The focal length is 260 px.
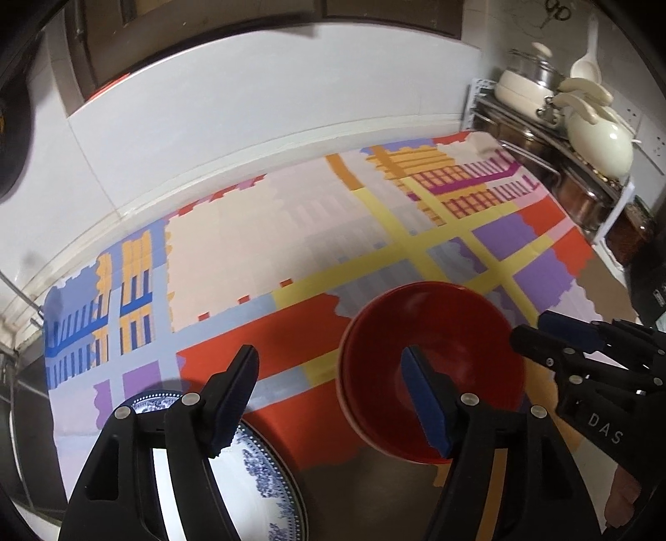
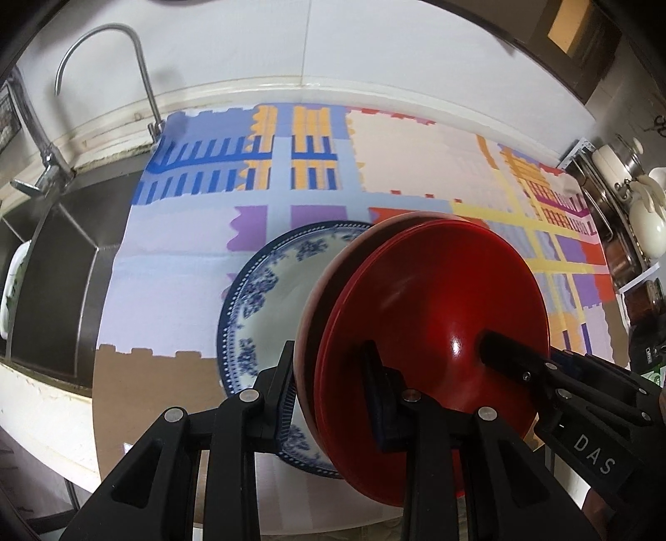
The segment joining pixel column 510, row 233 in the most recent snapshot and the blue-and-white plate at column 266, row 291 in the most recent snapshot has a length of 13.5 inches.
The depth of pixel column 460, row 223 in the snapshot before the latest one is 12.1 inches.
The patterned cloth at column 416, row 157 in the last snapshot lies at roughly 13.1 inches from the camera.
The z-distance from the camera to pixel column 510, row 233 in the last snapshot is 11.9 inches.
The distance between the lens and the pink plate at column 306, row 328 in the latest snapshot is 3.2 inches.
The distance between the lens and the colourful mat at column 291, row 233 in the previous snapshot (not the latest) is 11.9 inches.
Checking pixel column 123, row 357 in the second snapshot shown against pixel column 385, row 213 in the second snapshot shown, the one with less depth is pixel column 123, row 357 in the second snapshot shown.
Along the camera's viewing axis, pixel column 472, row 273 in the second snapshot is 4.7 inches out.
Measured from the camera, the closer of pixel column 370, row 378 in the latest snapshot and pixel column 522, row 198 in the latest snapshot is pixel column 370, row 378 in the latest snapshot.
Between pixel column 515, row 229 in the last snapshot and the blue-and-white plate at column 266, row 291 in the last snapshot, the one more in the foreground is the blue-and-white plate at column 266, row 291 in the last snapshot.
